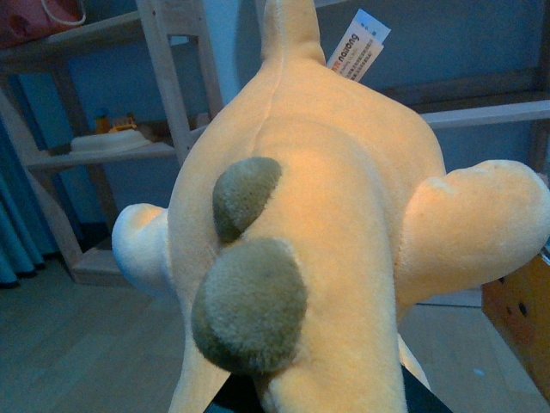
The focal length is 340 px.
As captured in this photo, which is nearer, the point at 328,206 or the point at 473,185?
the point at 328,206

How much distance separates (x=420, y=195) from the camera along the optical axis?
0.380ft

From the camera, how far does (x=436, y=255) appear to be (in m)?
0.11

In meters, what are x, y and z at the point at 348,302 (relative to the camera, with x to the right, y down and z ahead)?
(0.014, 0.017, 0.063)

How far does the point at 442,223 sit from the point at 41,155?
143.0 cm

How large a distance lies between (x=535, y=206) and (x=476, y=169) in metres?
0.02

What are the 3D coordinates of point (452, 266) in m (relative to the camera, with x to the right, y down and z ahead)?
(0.056, 0.018, 0.108)

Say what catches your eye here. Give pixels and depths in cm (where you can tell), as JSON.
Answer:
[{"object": "teal curtain", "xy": [17, 224]}, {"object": "brown box", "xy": [520, 319]}, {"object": "white tag", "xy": [354, 47]}, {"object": "plush toy", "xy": [326, 216], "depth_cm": 6.8}]

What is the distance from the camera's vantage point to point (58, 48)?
97.0 cm

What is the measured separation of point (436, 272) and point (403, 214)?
0.02 meters

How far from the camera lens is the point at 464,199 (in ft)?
0.37

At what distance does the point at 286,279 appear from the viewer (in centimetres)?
6.1

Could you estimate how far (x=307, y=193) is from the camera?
0.07m

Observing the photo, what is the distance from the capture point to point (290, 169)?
0.07 m

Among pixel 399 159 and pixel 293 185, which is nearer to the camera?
pixel 293 185

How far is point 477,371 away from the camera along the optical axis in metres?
0.72
